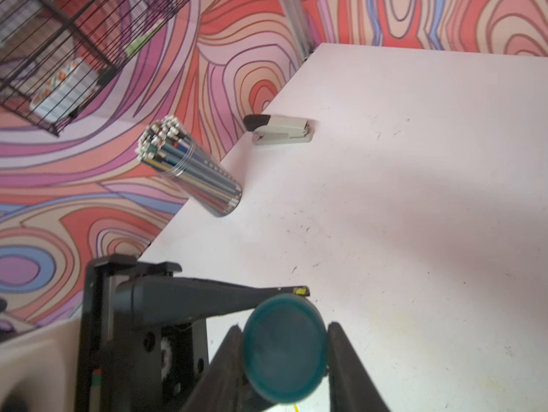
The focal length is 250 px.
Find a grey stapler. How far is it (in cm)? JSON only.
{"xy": [273, 128], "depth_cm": 50.5}
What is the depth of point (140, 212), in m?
0.597
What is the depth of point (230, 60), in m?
0.592
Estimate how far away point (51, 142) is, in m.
0.447
